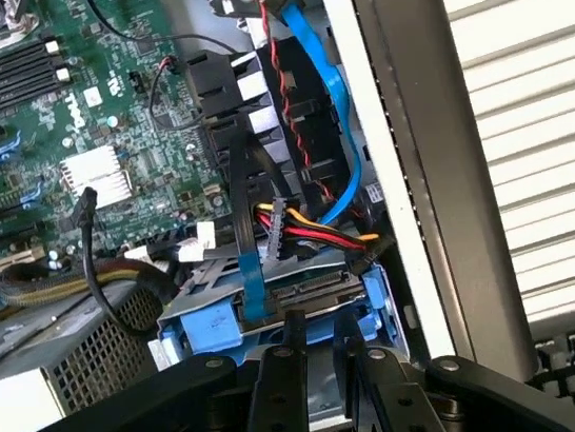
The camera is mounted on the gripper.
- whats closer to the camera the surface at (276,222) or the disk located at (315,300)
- The surface at (276,222)
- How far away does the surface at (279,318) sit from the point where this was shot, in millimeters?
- 210 millimeters
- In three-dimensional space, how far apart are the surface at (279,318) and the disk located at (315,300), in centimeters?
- 2.1 centimeters
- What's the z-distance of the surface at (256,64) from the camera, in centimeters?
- 23.8 centimeters
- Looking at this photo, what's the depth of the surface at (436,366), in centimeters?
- 10.4 centimeters
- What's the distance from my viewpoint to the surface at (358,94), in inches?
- 6.7 inches
